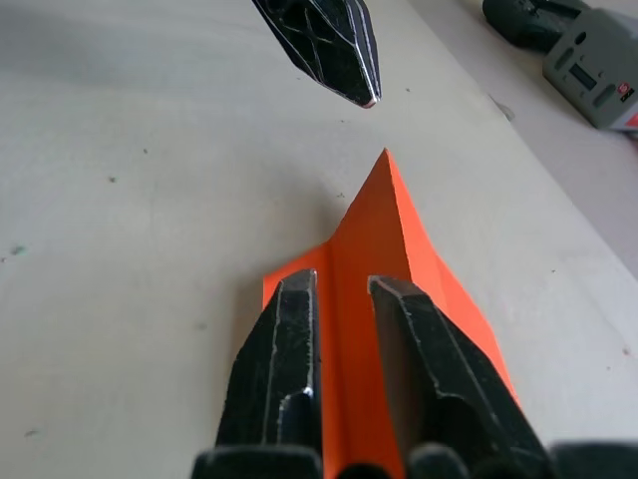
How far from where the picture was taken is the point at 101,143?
17.5cm

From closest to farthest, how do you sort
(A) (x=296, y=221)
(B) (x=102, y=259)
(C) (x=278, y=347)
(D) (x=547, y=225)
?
(C) (x=278, y=347), (B) (x=102, y=259), (A) (x=296, y=221), (D) (x=547, y=225)

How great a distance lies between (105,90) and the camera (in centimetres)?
19.1

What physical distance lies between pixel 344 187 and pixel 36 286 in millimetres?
145

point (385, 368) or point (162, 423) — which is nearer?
point (385, 368)

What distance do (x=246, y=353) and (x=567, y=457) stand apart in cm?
4.6

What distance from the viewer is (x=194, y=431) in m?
0.126

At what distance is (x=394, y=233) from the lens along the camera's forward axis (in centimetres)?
14.8

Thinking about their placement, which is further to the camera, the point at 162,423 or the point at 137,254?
the point at 137,254

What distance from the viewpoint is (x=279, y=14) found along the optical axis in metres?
0.132

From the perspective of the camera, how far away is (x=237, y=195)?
7.40 inches

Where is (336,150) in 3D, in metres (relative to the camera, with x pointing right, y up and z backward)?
(0.010, 0.051, -0.229)

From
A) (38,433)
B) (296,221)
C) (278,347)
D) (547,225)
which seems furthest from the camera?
(547,225)

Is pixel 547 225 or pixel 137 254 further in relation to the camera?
pixel 547 225

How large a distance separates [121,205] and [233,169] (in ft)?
0.183

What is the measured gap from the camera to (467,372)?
0.208 ft

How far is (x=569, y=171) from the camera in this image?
0.285m

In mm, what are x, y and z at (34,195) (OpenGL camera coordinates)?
(-114, 17, -153)

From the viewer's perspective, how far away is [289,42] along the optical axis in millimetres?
137

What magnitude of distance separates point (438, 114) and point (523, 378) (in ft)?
0.608

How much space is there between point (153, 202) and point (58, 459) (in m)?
0.098

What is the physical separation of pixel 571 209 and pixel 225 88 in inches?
9.26

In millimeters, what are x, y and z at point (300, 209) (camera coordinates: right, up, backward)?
(-10, 14, -197)
